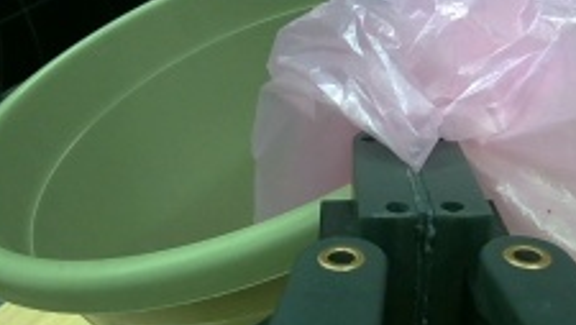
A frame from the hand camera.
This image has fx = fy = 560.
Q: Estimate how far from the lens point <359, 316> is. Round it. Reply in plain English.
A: Point <359, 316> is at a depth of 6 centimeters.
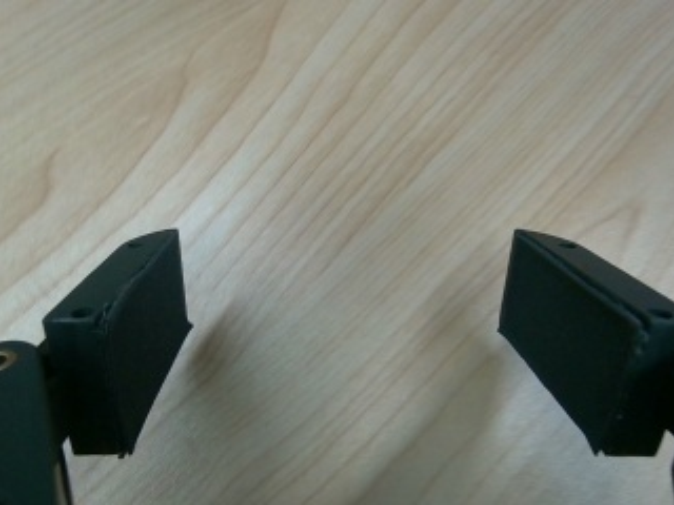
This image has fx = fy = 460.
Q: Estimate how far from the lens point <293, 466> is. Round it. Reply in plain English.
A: Point <293, 466> is at a depth of 10 centimeters.
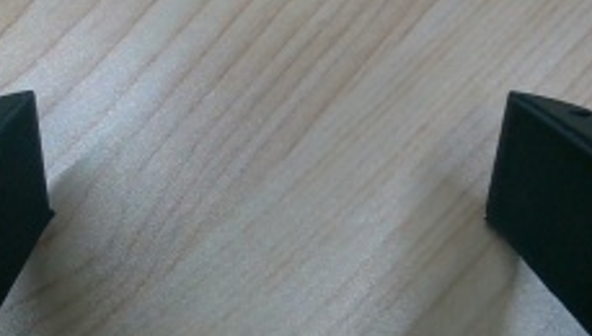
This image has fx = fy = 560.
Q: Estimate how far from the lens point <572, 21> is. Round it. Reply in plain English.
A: Point <572, 21> is at a depth of 13 centimeters.
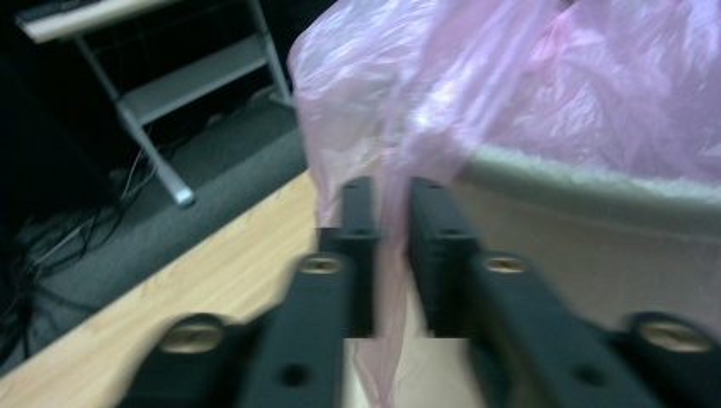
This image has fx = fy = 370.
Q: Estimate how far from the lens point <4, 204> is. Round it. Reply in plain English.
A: Point <4, 204> is at a depth of 140 centimeters.
